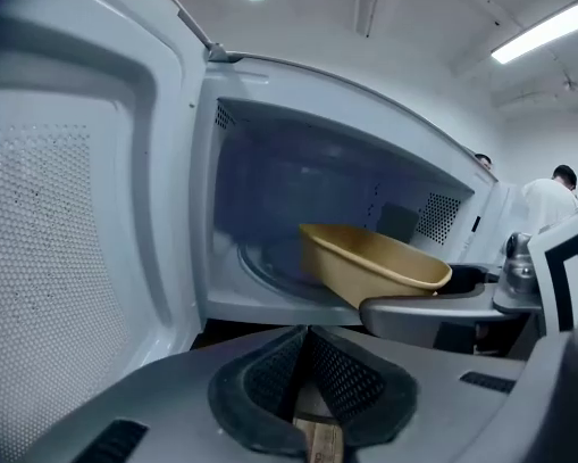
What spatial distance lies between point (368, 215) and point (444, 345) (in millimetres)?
354

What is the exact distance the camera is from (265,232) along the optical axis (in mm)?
362

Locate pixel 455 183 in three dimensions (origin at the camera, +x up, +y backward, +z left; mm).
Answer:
(60, -144, -193)

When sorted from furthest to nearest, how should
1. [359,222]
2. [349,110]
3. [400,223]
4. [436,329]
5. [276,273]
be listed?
1. [359,222]
2. [400,223]
3. [276,273]
4. [349,110]
5. [436,329]

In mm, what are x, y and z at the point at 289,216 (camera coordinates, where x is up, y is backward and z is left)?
(36, -417, 0)

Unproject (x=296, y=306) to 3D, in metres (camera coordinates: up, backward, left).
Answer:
(-0.082, -0.176, -0.008)

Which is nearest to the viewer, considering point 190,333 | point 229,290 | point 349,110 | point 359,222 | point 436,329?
point 436,329

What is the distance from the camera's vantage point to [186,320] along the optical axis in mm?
127

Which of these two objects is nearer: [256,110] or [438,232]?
[256,110]

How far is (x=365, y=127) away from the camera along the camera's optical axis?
11.1 cm

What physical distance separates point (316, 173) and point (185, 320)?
1.193ft

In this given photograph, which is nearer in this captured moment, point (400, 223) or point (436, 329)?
point (436, 329)

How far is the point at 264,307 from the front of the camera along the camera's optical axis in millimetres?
170

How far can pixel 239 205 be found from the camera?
13.91 inches

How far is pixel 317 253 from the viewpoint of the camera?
16.5 cm

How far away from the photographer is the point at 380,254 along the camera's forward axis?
20.6 cm

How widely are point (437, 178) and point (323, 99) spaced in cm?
17.0

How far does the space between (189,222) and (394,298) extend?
0.153 meters

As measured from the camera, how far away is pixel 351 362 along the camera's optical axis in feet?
0.204

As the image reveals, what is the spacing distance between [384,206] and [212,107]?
0.343 meters

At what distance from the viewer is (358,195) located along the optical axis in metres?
0.403

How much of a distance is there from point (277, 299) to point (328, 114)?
7.10 inches

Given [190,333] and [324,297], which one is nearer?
[190,333]
